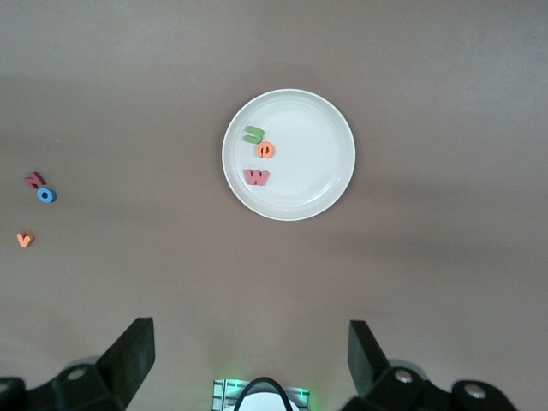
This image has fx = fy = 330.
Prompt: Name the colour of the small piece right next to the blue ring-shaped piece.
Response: Pinkish red

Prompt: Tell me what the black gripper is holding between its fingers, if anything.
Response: The gripper is not holding anything between its fingers.

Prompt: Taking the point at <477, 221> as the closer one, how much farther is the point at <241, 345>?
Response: 100 mm

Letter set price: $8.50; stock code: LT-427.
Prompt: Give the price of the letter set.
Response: $8.50

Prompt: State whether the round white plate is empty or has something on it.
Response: The plate has a few small colourful letter-shaped pieces on it.

